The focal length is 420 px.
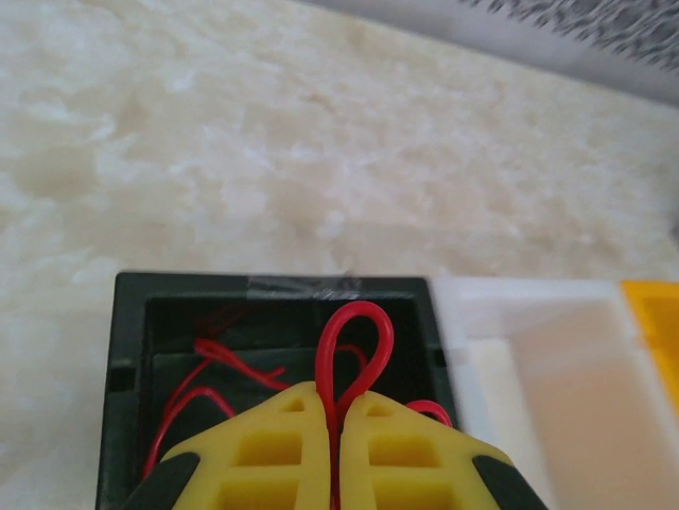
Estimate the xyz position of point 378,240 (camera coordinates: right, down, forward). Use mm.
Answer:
(30, -12, 277)

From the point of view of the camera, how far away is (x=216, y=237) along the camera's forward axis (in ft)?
0.777

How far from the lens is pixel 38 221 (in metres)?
0.206

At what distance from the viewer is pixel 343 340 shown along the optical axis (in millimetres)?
216

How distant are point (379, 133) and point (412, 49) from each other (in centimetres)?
12.3

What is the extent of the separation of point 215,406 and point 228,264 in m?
0.076

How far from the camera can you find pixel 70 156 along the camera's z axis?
226mm

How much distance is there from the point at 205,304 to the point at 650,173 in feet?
1.658

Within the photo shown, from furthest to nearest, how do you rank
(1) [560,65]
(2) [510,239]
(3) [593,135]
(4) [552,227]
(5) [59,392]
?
(1) [560,65] → (3) [593,135] → (4) [552,227] → (2) [510,239] → (5) [59,392]

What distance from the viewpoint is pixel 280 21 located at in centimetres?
33.5

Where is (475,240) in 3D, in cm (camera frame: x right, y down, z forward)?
(10.6, -1.3, 30.9)

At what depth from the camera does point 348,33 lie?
36.0cm

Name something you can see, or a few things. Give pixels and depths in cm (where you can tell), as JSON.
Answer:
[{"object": "red cable", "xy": [355, 338]}, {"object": "black bin", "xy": [125, 340], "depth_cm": 12.6}]

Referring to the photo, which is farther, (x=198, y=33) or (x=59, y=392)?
(x=198, y=33)

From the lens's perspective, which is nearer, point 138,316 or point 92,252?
point 138,316

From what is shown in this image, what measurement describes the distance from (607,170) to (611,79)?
16.6cm

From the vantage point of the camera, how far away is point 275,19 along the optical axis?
0.334 metres

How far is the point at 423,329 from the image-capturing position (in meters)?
0.167
